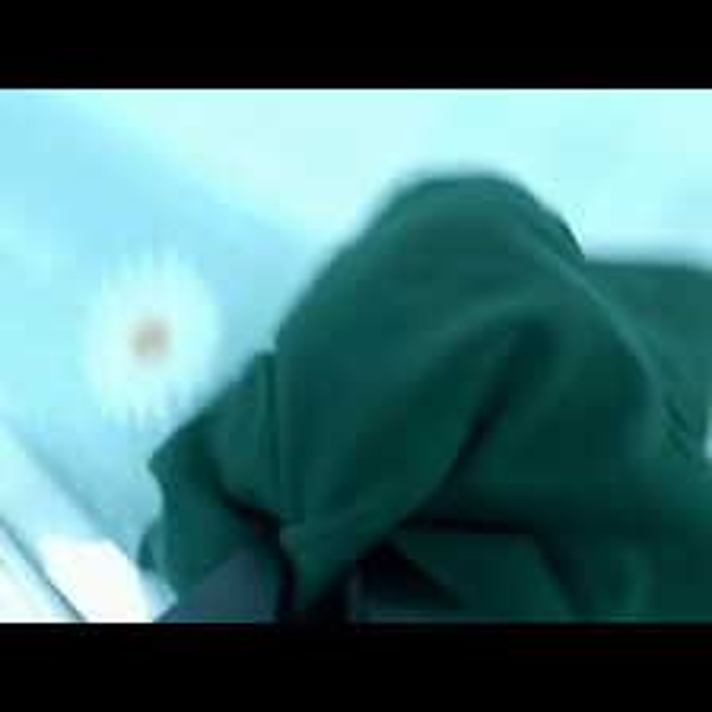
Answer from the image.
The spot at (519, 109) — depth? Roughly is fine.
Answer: 44 centimeters
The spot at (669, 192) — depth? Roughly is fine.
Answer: 39 centimeters
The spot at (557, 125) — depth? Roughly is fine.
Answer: 43 centimeters
